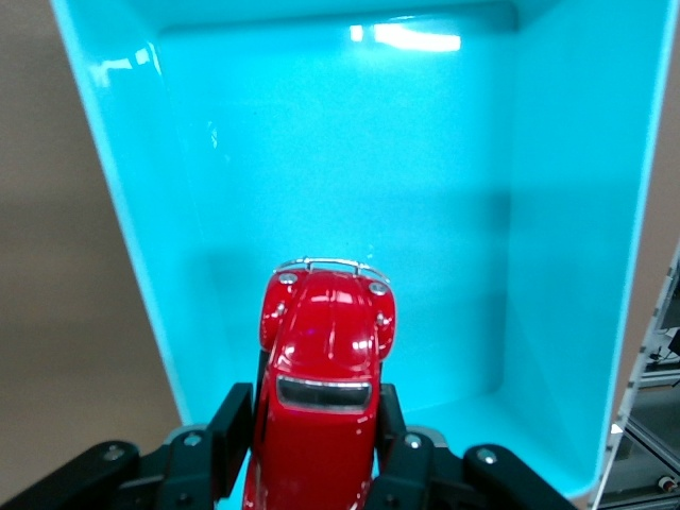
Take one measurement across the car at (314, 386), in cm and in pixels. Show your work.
True size ≈ 3.9 cm
Opposite edges: (259, 381), (378, 393)
Size in the image = √((378 − 259)² + (393 − 381)²) = 120 px
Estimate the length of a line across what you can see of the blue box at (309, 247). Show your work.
True size ≈ 24.7 cm
Opposite edges: (128, 247), (636, 247)
Size in the image = 636 − 128 = 508 px
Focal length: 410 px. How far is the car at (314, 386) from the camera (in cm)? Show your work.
Depth = focal length × true size / size in the image = 410 × 3.9 / 120 = 13.3 cm
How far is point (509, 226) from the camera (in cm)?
31.3
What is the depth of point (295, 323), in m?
0.138
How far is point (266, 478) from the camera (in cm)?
12.7
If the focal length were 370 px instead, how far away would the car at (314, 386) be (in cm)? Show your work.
Depth = focal length × true size / size in the image = 370 × 3.9 / 120 = 12.0 cm
